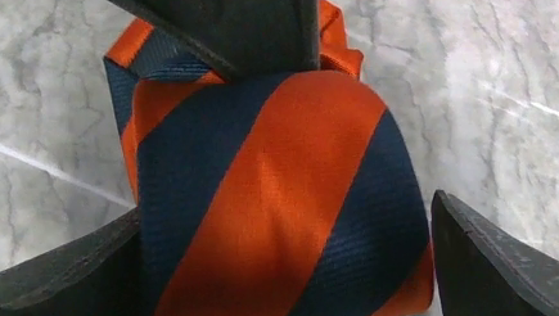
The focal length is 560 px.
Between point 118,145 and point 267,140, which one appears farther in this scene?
point 118,145

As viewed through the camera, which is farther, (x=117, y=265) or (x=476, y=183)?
(x=476, y=183)

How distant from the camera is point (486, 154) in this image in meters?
0.163

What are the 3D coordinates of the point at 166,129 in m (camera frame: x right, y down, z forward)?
(-0.022, -0.006, 0.112)

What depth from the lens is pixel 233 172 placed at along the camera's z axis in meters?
0.105

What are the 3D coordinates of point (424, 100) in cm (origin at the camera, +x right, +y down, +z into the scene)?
(4.5, -1.8, 16.6)

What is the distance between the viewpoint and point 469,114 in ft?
0.543

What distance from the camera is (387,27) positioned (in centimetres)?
17.0

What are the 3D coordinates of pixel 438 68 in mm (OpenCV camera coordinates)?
(50, -28, 168)

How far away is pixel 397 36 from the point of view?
17.0 cm

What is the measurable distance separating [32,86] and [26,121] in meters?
0.010

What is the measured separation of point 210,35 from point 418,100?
8.0 centimetres

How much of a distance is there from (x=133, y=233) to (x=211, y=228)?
1.8 cm

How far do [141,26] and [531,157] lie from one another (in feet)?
0.397

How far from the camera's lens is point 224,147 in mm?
107

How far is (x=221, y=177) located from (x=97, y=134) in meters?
0.073

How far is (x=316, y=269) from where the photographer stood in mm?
105

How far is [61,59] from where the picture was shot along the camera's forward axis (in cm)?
16.9

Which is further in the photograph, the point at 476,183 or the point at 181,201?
the point at 476,183

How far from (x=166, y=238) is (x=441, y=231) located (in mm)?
67

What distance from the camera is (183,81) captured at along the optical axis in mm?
121
